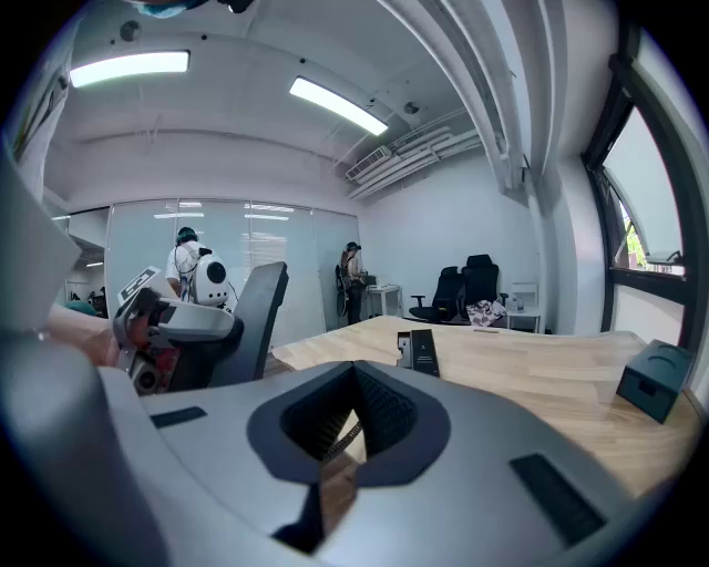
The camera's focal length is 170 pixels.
### Camera distance of the handset at [423, 352]?
0.44 meters, roughly.

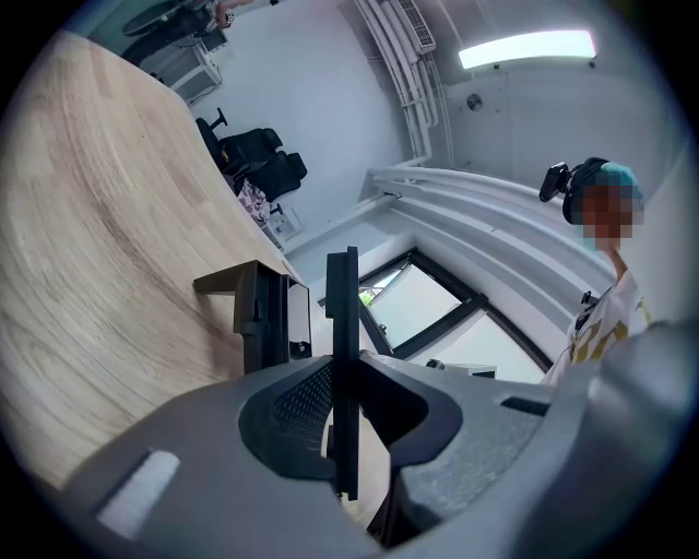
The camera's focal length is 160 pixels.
### Camera distance of the point at [357, 168]?
2.13 meters, roughly.

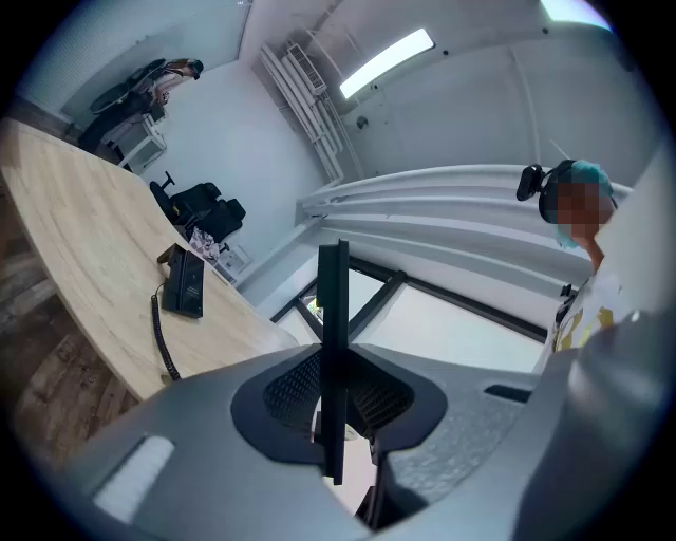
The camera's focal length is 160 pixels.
### Camera distance of the point at [435, 146]?
1.52 meters, roughly.

